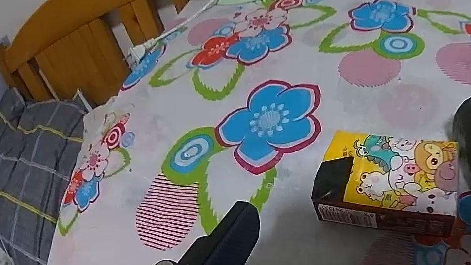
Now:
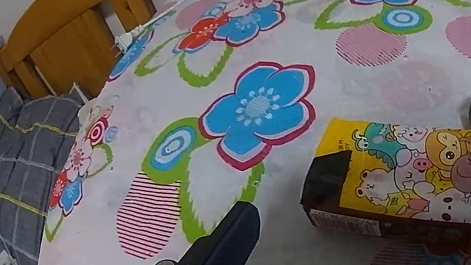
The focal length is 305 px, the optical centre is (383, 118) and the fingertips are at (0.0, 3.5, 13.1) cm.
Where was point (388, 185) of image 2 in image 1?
[383, 184]
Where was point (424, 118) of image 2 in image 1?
[414, 132]
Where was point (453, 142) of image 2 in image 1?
[437, 151]
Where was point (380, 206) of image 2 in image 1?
[377, 201]
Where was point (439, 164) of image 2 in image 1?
[425, 168]
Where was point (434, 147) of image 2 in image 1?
[421, 155]
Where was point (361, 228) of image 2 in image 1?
[361, 220]
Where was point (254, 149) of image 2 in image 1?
[267, 156]
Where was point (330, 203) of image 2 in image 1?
[335, 199]
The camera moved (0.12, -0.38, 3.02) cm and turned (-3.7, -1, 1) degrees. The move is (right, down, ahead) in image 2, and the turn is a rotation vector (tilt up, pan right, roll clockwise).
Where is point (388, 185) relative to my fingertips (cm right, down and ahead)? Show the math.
In image 1: (383, 184)
Lens distortion: small
Corrected for the turn = (383, 184) rotated by (3.7, 1, -1) degrees = (389, 164)
Disparity in y = 164 - 185 = -21 px
Pixels from centre = 164 - 118 = 46 px
Depth = (focal length × move down - pixels from centre × move ahead) / disparity = (305 × (-0.38) - 46 × 3.02) / (-21) = (-115.9 - 138.92) / (-21) = -254.82 / (-21) = 12.1 cm
Right of the camera = (x - centre x) × depth / focal length = (388 - 383) × 12.1 / 305 = 0.2 cm
Down from the camera = (y - centre y) × depth / focal length = (185 - 118) × 12.1 / 305 = 2.7 cm
Offset = (right, down, depth) - fingertips = (0.2, 2.7, 12.1) - (0.0, 3.5, 13.1) = (0.2, -0.8, -1.0) cm
If I closed now, would that point be between the fingertips? yes
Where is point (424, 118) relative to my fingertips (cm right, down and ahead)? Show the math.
In image 1: (414, 132)
Lens distortion: small
Corrected for the turn = (414, 132) rotated by (3.7, 1, -1) degrees = (419, 112)
Disparity in y = 112 - 118 = -6 px, too small to triangulate
Estimated depth ≈ 17.6 cm
Right of the camera = (x - centre x) × depth / focal length = (424 - 383) × 17.6 / 305 = 2.4 cm
Down from the camera = (y - centre y) × depth / focal length = (118 - 118) × 17.6 / 305 = 0.0 cm
Offset = (right, down, depth) - fingertips = (2.4, 0.0, 17.6) - (0.0, 3.5, 13.1) = (2.4, -3.5, 4.5) cm
If I closed now, would that point be between the fingertips? no
